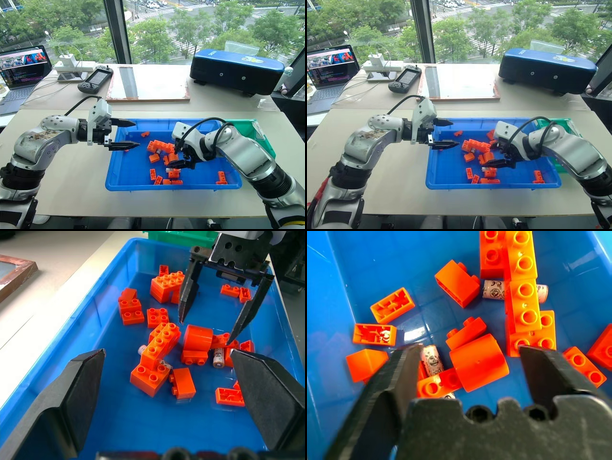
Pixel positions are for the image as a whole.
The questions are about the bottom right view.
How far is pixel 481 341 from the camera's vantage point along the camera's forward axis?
0.386 ft

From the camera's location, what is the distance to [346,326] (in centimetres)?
14.0

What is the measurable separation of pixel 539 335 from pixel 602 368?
57mm

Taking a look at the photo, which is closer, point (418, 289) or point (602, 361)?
point (602, 361)

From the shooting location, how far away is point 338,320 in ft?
0.440

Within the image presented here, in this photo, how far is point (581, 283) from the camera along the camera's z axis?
0.142m

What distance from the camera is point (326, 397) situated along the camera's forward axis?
0.324 ft

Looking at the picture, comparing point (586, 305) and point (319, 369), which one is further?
point (586, 305)

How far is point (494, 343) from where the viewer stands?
11.3 centimetres

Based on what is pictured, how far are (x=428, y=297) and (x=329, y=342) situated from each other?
3.00 inches

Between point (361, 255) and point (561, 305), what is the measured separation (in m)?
0.172

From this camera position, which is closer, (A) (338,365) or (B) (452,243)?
(A) (338,365)

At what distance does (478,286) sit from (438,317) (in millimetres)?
39

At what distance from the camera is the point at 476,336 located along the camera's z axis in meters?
0.135

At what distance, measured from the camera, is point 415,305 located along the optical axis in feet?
0.497

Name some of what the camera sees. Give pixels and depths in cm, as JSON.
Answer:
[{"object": "orange cylinder block", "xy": [478, 362], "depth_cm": 11.1}, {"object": "long studded brick", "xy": [523, 284], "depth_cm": 10.6}]

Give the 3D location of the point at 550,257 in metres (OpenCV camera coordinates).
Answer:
(0.073, -0.070, 0.148)

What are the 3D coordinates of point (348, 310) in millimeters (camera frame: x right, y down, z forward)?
(-88, -28, 151)
